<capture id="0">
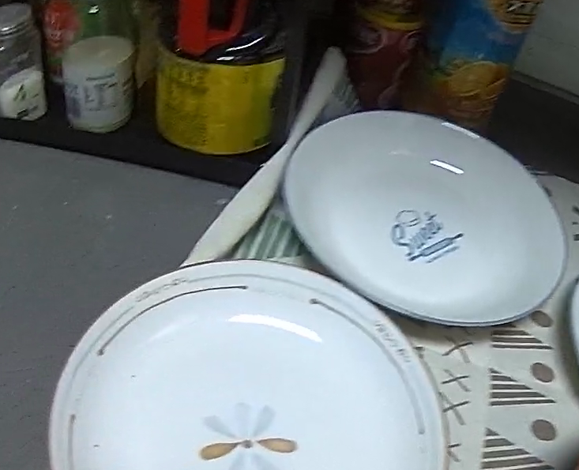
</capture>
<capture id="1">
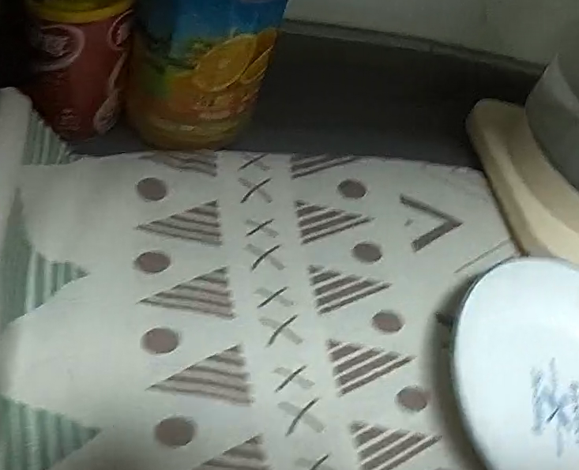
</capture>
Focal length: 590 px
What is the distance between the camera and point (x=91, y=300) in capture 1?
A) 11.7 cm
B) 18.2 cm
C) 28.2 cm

C) 28.2 cm

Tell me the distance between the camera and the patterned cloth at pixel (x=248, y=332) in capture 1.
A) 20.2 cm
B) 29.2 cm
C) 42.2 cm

B) 29.2 cm

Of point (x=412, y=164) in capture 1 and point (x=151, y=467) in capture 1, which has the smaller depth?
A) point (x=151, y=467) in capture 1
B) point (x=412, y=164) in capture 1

A) point (x=151, y=467) in capture 1

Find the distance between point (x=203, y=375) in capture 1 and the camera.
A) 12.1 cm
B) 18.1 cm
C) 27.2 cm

C) 27.2 cm

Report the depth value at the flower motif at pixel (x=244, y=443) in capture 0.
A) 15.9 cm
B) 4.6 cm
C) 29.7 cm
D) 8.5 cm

C) 29.7 cm

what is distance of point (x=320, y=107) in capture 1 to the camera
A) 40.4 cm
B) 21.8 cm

A) 40.4 cm

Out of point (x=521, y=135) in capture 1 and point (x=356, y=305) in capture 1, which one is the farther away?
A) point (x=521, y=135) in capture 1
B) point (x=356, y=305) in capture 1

A) point (x=521, y=135) in capture 1

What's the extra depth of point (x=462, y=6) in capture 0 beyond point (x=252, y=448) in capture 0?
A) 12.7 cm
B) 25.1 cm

A) 12.7 cm

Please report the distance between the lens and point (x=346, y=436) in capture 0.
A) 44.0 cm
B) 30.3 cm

B) 30.3 cm

